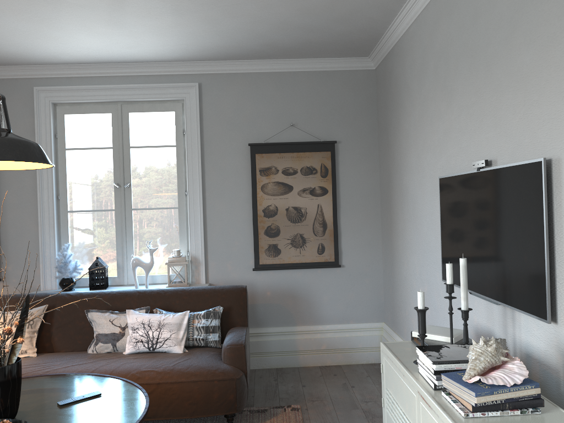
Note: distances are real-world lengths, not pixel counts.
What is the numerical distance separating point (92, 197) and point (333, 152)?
2.20m

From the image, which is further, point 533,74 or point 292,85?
point 292,85

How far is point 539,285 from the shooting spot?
1.84 m

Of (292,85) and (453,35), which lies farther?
(292,85)

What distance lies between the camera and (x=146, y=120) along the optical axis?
4394 millimetres

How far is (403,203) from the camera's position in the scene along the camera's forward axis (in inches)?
146

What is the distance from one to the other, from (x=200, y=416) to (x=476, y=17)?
2.74 metres

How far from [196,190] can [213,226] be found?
36 cm

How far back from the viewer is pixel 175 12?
323cm

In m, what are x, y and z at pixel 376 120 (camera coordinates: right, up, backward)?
(0.86, 0.79, -4.43)

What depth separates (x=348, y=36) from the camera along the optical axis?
150 inches

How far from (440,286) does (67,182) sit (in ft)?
10.7

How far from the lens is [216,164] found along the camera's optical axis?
172 inches

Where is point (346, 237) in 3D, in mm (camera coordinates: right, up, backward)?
(581, -260, -4419)

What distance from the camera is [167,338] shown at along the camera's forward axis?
3.40 m

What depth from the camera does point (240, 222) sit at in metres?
4.38

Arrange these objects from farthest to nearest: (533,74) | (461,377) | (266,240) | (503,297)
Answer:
(266,240) → (503,297) → (533,74) → (461,377)

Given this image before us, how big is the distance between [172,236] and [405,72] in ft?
7.92

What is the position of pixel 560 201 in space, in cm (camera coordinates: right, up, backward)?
(100, 3, -175)

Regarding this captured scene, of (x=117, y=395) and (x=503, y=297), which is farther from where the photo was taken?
(x=117, y=395)

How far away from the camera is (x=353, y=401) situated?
11.6 ft

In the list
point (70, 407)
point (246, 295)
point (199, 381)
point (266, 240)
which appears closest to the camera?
point (70, 407)

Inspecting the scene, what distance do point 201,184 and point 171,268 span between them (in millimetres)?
774
